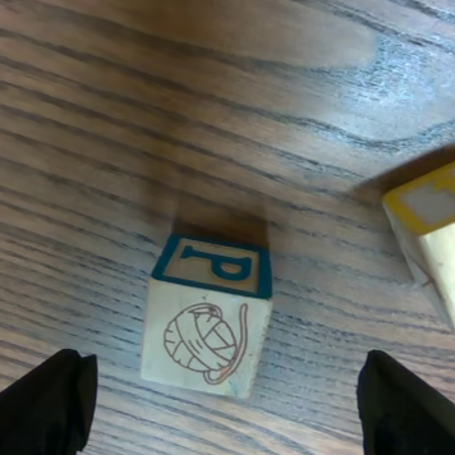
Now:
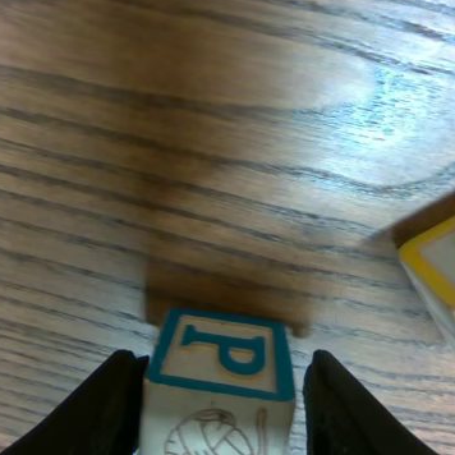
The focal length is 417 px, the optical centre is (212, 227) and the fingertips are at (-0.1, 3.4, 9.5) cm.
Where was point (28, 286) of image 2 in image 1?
[61, 206]
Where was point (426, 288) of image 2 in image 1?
[400, 223]
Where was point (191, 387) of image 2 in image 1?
[187, 285]
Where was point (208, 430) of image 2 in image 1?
[200, 321]
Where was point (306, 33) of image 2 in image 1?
[321, 1]
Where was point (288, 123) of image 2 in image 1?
[299, 78]
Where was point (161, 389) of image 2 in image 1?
[163, 285]
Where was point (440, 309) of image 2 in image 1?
[409, 241]
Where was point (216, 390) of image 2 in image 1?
[208, 288]
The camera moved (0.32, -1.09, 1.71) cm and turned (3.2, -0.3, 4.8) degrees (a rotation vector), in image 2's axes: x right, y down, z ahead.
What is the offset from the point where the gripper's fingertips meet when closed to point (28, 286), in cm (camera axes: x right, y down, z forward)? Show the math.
In image 1: (61, 206)
Lens distortion: small
Without the rotation = (61, 206) rotated by (-3.2, 0.3, -4.8) degrees = (63, 242)
Disparity in y = 242 - 286 = -44 px
Pixels from centre = 242 - 227 = 15 px
Depth = (focal length × move down - pixels from centre × move ahead) / disparity = (417 × (-1.09) - 15 × 1.71) / (-44) = (-454.53 - 25.65) / (-44) = -480.18 / (-44) = 10.9 cm
Right of the camera = (x - centre x) × depth / focal length = (28 - 212) × 10.9 / 417 = -4.8 cm
Down from the camera = (y - centre y) × depth / focal length = (286 - 227) × 10.9 / 417 = 1.5 cm
From the fingertips = (right, down, depth) - fingertips = (-4.8, 1.5, 10.9) - (-0.1, 3.4, 9.5) = (-4.7, -1.9, 1.4) cm
Would the fingertips close on that exact spot? no
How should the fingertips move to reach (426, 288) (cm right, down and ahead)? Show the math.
In image 1: (400, 223)
Lens distortion: small
Without the rotation = (400, 223) rotated by (-3.2, 0.3, -4.8) degrees = (403, 230)
Disparity in y = 230 - 288 = -58 px
Pixels from centre = 230 - 227 = 3 px
Depth = (focal length × move down - pixels from centre × move ahead) / disparity = (417 × (-1.09) - 3 × 1.71) / (-58) = (-454.53 - 5.13) / (-58) = -459.66 / (-58) = 7.9 cm
Right of the camera = (x - centre x) × depth / focal length = (426 - 212) × 7.9 / 417 = 4.1 cm
Down from the camera = (y - centre y) × depth / focal length = (288 - 227) × 7.9 / 417 = 1.2 cm
From the fingertips = (right, down, depth) - fingertips = (4.1, 1.2, 7.9) - (-0.1, 3.4, 9.5) = (4.2, -2.2, -1.6) cm
Would the fingertips close on that exact spot? no
